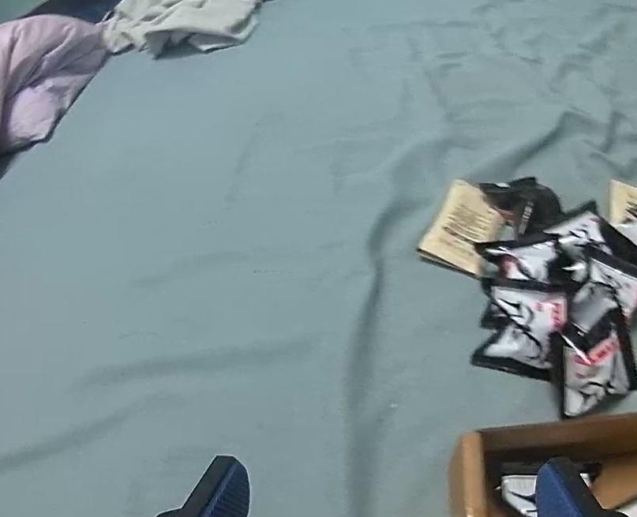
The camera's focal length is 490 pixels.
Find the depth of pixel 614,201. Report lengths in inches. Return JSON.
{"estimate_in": 12.9}
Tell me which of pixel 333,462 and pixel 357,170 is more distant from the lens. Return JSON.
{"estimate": "pixel 357,170"}
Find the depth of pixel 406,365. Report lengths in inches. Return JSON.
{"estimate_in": 11.1}
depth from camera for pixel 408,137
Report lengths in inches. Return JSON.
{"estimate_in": 16.4}
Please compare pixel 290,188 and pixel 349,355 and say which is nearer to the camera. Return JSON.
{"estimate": "pixel 349,355"}
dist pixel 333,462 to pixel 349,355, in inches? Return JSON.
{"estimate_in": 2.6}
